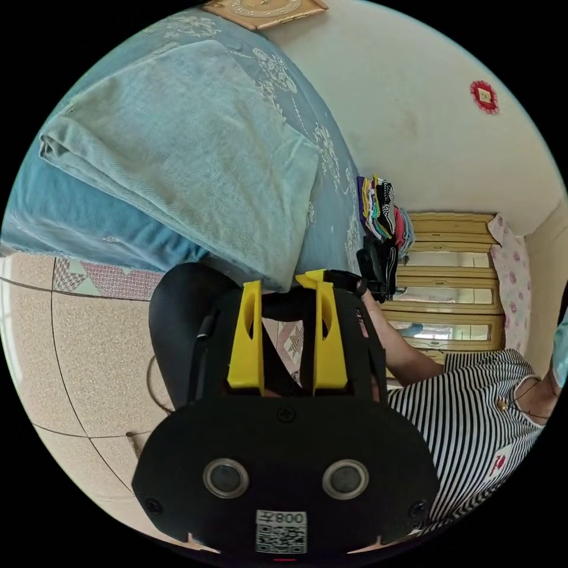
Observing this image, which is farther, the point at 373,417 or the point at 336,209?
the point at 336,209

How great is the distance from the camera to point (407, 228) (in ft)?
3.30

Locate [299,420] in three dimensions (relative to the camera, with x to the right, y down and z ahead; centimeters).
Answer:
(0.4, 4.3, 4.5)

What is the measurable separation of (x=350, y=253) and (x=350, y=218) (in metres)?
0.17

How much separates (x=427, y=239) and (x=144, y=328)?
80.53 inches

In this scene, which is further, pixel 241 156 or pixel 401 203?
pixel 401 203

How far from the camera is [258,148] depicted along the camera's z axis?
0.594 feet

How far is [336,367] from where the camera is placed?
0.07m

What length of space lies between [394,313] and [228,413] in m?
1.70

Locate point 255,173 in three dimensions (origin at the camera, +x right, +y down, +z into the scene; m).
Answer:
(-0.040, -0.151, 0.182)

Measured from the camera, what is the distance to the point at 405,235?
1.03 meters

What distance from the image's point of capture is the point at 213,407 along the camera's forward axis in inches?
1.85

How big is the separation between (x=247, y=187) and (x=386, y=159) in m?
1.19

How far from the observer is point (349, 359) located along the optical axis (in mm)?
69

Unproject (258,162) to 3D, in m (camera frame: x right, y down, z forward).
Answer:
(-0.038, -0.172, 0.184)

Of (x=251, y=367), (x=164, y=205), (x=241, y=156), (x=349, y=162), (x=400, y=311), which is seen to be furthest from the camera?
(x=400, y=311)

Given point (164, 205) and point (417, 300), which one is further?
point (417, 300)

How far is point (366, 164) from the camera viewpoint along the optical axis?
865 millimetres

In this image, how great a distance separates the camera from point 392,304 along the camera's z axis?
1395mm

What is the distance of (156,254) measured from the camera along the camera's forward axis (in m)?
0.16

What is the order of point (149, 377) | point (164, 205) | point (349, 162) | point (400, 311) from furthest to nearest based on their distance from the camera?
point (400, 311), point (349, 162), point (149, 377), point (164, 205)

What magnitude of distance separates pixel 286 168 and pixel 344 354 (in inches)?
11.25
